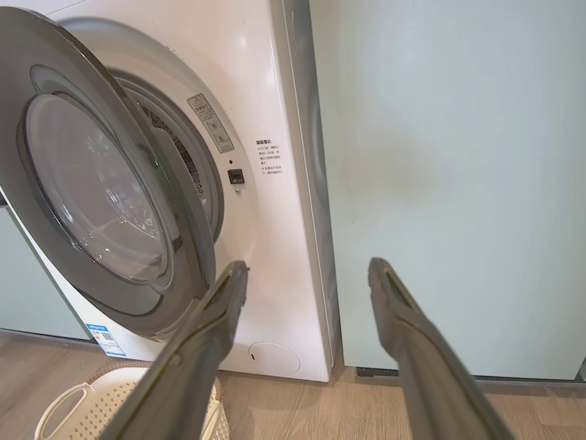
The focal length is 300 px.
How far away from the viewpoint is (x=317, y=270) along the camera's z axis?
19.50 inches

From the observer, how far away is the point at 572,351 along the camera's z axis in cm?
46.6

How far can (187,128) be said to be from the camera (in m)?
0.428

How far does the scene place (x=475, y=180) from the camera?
36.9cm

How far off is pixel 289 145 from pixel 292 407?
1.758ft

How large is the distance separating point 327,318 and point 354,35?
1.470 feet

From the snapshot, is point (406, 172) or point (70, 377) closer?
point (406, 172)

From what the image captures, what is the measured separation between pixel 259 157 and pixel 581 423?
0.745 meters

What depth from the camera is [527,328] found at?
0.461 m

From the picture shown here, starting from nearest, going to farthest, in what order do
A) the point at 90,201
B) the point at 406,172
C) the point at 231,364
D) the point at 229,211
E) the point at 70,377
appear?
the point at 406,172 < the point at 229,211 < the point at 90,201 < the point at 231,364 < the point at 70,377

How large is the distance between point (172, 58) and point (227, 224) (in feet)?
0.815

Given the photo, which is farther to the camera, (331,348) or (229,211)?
(331,348)

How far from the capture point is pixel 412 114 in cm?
34.8

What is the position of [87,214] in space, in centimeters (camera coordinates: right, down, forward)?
(-38.6, -0.9, 57.1)

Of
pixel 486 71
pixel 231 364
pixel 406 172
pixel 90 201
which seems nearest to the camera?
pixel 486 71

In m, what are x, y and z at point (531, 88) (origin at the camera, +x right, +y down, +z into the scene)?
(0.262, -0.145, 0.310)

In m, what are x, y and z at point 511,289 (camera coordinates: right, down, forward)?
(0.330, 0.105, 0.433)

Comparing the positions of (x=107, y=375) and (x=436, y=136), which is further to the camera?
(x=107, y=375)

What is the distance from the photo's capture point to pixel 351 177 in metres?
0.401

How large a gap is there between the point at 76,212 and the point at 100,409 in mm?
386

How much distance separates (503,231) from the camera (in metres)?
0.393

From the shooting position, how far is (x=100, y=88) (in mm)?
283

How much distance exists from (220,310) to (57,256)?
0.660 meters
